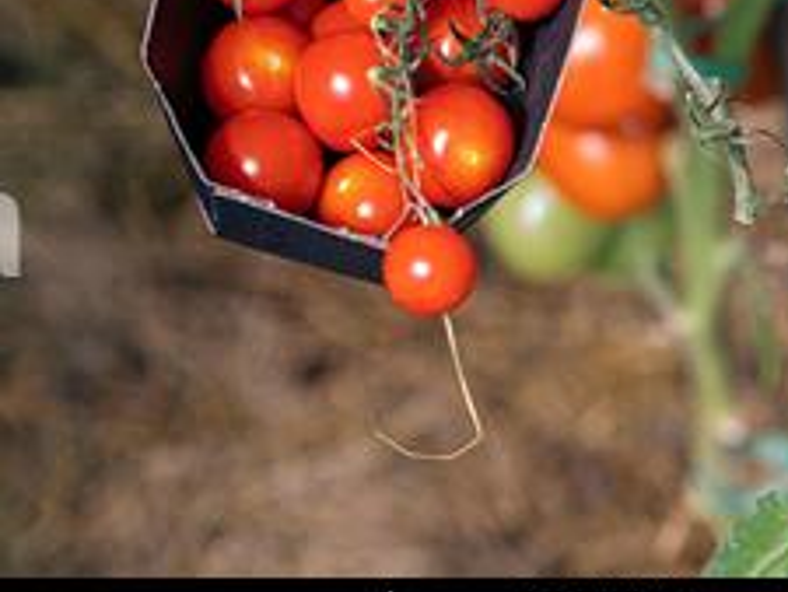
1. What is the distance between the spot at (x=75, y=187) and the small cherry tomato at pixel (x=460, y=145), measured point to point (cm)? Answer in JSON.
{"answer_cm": 63}
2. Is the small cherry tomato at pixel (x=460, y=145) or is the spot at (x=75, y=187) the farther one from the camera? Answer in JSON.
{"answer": "spot at (x=75, y=187)"}
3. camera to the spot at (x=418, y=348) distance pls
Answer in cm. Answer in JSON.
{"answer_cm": 141}
